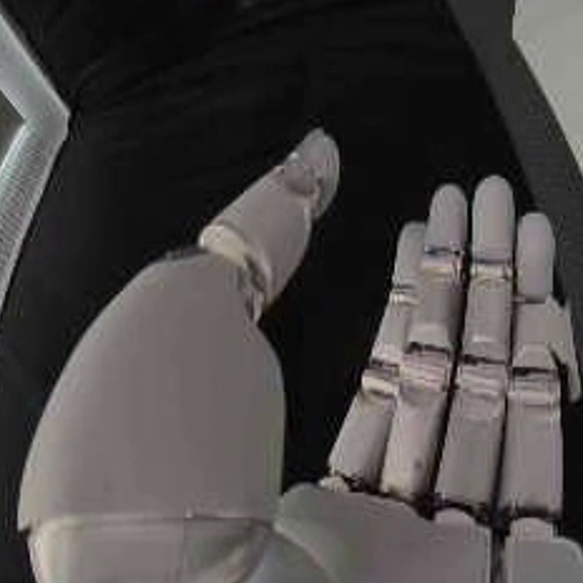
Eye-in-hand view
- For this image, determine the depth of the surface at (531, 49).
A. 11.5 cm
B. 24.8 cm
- B
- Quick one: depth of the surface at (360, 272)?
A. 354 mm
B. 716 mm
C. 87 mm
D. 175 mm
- B
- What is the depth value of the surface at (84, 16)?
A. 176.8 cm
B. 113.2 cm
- B
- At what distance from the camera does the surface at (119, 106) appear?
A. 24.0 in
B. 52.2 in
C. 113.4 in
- B
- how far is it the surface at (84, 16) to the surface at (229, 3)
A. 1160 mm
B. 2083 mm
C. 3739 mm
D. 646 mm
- D
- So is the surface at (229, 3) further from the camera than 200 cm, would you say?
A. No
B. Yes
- A
